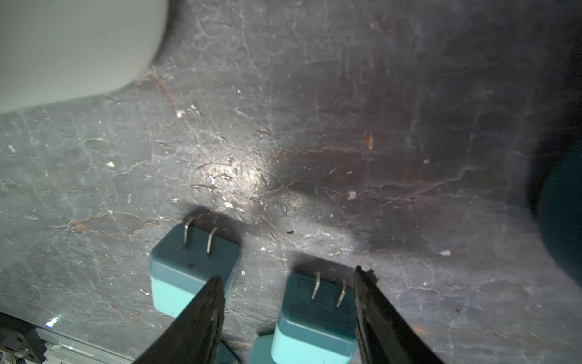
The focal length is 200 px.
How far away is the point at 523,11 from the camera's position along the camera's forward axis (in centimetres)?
6.3

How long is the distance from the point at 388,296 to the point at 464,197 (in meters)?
0.065

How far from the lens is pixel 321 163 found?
0.094m

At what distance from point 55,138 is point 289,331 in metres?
0.164

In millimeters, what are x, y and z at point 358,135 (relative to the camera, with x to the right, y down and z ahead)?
(30, -17, 86)

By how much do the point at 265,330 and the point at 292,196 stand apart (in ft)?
0.357

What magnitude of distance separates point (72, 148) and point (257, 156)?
112 millimetres

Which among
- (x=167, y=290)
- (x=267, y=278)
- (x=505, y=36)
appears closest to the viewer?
(x=505, y=36)

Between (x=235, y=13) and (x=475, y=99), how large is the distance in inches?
3.70

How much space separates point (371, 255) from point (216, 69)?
0.112 metres

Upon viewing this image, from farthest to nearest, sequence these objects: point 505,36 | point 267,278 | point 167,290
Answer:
point 267,278, point 167,290, point 505,36

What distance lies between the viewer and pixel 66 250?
15.9 cm

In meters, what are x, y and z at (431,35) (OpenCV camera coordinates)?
(0.050, -0.045, 0.069)

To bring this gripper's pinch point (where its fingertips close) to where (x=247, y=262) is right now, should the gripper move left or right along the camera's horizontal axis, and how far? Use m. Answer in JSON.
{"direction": "left", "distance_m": 0.025}

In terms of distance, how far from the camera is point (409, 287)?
112 millimetres

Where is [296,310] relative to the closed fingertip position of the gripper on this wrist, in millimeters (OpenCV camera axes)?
(4, 11, 7)

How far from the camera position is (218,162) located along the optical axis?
10.3 centimetres

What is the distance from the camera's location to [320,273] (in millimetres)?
119

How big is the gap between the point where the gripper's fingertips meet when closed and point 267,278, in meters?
0.036

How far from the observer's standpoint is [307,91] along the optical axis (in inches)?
3.27

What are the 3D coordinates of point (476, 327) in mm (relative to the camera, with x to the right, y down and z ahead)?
(106, 77, 114)

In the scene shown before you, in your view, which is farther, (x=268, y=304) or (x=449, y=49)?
(x=268, y=304)

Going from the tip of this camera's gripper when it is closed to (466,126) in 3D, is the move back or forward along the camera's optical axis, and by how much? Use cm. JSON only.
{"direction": "back", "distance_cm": 1.7}

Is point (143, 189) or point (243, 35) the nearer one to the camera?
point (243, 35)

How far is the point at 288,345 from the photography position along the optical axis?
10.3 centimetres

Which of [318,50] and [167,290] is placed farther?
[167,290]

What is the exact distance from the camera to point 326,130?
8.8 centimetres
